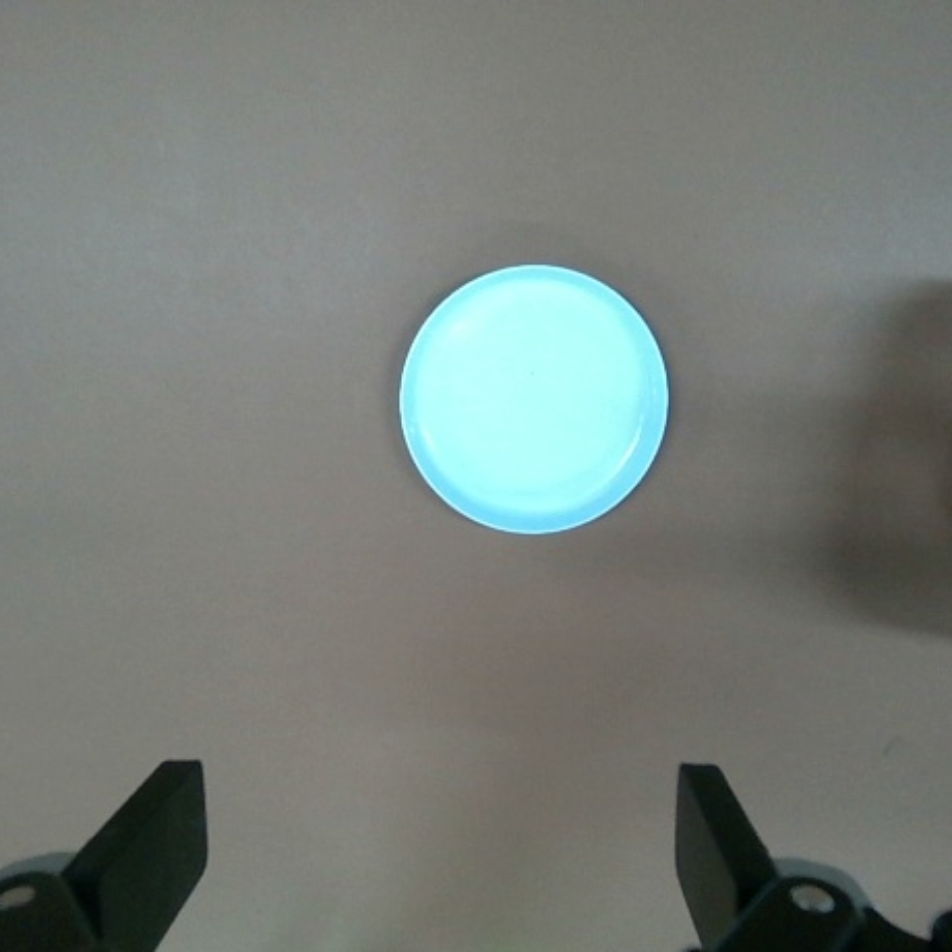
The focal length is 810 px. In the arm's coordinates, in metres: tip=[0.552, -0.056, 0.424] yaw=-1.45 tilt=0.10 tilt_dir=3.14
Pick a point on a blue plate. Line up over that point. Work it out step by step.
Blue plate: pixel (534, 398)
Going straight down, the gripper lands at: (484, 480)
Offset right in the image ≈ 0.037 m
Offset up in the image ≈ 0.059 m
Image right, in the arm's axes = (cos(yaw), sin(yaw)) = (cos(-1.45), sin(-1.45)) = (0.121, -0.993)
Image up, in the arm's axes = (-sin(yaw), cos(yaw)) = (0.993, 0.121)
Move = offset right × image right + offset up × image up = 0.037 × (0.121, -0.993) + 0.059 × (0.993, 0.121) = (0.063, -0.030) m
New position = tip + move = (0.552, -0.056) + (0.063, -0.030) = (0.615, -0.086) m
Distance to move = √(0.063² + (-0.030)²) = 0.070 m
Lined up before the move (within 0.02 m)? 0.070 ≥ 0.02, so no
